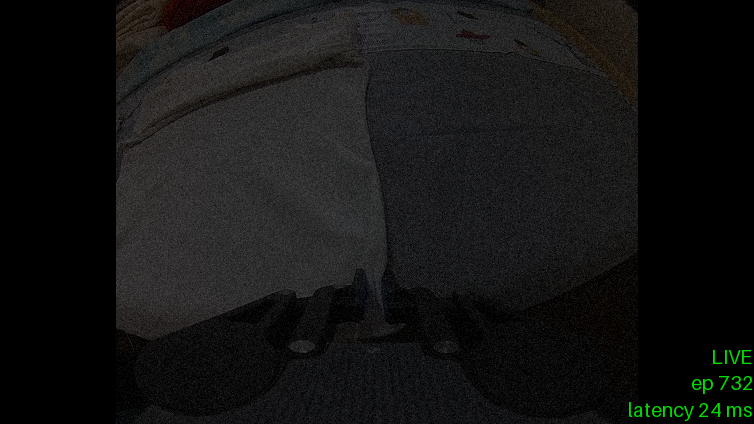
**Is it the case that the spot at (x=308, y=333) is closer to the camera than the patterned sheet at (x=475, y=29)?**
Yep.

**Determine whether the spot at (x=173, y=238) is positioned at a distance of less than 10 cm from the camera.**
Nope.

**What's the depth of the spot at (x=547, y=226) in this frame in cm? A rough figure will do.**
18 cm.

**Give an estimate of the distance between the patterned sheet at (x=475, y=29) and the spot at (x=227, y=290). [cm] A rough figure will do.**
60 cm.

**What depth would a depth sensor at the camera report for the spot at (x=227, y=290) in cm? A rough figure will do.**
17 cm.

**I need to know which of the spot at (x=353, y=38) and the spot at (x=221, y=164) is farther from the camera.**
The spot at (x=353, y=38).

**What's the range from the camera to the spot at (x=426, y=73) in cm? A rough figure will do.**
28 cm.

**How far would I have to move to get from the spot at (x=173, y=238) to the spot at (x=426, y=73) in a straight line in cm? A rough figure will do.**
36 cm.

